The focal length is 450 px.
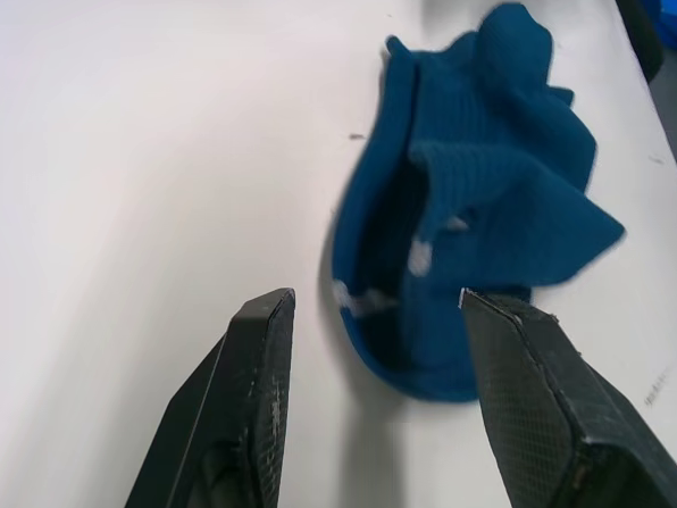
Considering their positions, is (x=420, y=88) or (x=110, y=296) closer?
(x=110, y=296)

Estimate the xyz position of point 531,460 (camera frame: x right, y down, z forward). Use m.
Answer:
(0.029, 0.031, 0.067)

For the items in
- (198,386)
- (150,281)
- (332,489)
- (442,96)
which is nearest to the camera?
(198,386)

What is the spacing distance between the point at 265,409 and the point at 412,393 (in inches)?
3.04

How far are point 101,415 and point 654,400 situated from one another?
0.177 m

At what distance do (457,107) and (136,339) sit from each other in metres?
0.154

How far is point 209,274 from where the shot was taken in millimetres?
157

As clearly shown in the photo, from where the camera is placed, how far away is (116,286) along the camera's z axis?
15.2 centimetres

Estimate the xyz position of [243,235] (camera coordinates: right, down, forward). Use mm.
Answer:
(-35, -7, 168)

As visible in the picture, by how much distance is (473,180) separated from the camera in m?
0.128

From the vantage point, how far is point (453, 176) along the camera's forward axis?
12.6 cm

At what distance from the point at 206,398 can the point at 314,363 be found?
80 millimetres

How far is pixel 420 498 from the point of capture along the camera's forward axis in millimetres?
123

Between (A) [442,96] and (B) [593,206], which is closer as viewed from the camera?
(B) [593,206]

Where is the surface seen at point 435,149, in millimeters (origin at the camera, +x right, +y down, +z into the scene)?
(28, -31, 133)

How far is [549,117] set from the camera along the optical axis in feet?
0.589

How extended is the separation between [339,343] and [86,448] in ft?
0.255

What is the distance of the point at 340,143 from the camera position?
203 millimetres

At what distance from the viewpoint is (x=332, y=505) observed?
0.121m

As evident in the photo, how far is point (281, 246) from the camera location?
0.167 metres

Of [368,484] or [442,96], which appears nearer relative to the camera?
[368,484]

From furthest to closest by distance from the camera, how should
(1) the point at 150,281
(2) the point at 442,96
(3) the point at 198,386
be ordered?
(2) the point at 442,96 > (1) the point at 150,281 > (3) the point at 198,386
